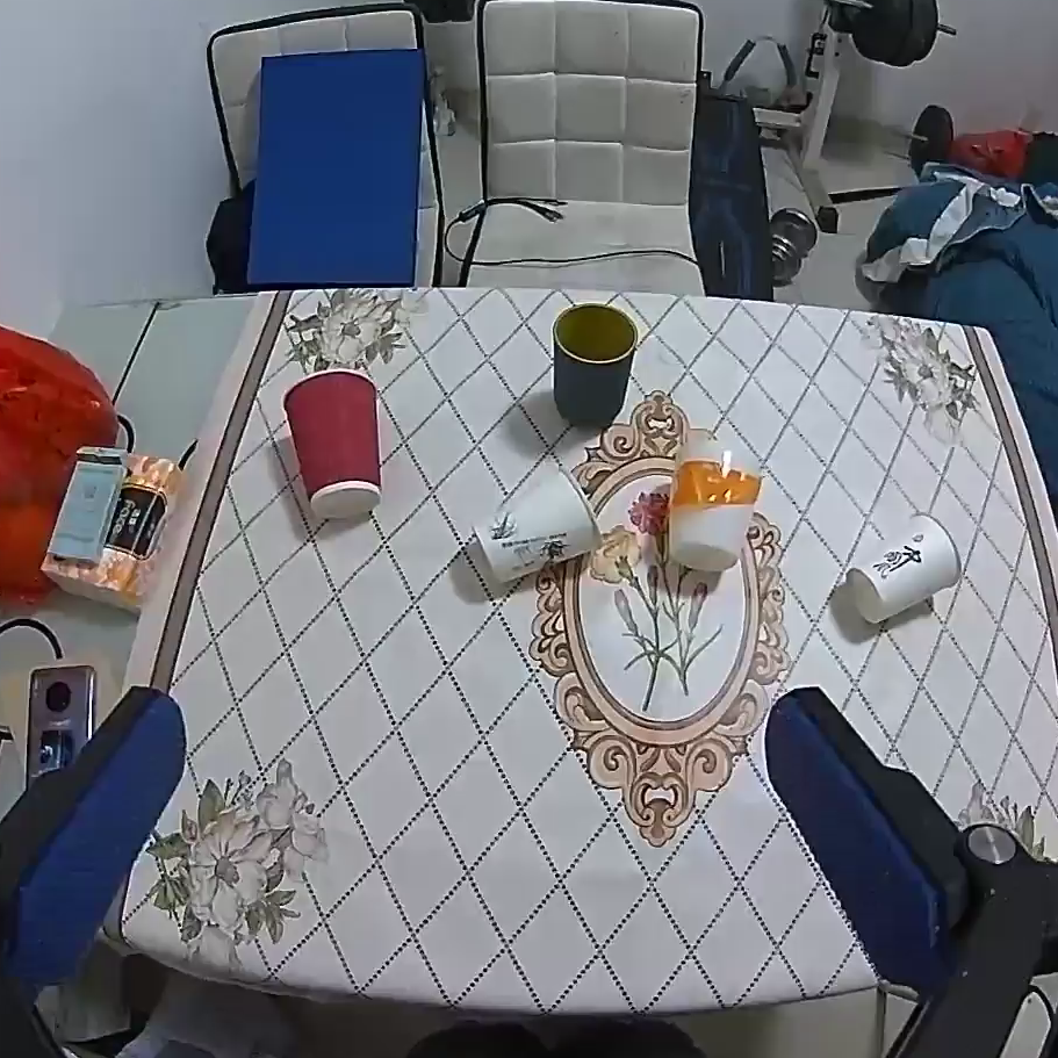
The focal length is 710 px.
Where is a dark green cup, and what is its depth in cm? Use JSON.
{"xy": [597, 342], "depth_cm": 61.7}
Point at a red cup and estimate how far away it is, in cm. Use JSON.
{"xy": [333, 404], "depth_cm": 60.3}
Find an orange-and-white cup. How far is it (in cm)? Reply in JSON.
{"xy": [713, 483], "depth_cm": 55.1}
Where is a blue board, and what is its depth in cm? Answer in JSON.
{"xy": [339, 116], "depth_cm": 110.0}
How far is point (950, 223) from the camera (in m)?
1.389
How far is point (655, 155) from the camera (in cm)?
121.8
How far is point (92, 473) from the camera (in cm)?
58.7
